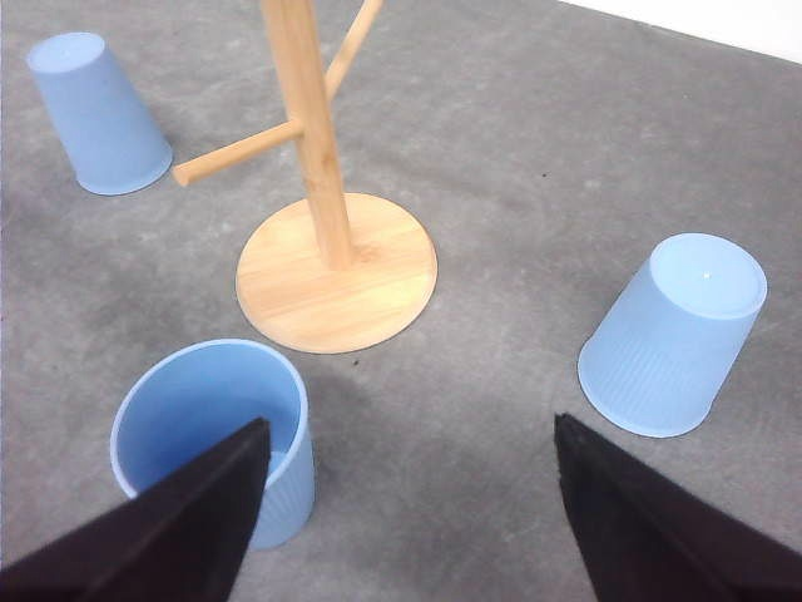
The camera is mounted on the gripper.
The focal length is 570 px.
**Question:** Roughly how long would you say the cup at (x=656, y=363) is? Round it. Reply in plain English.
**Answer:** Approximately 13 cm.

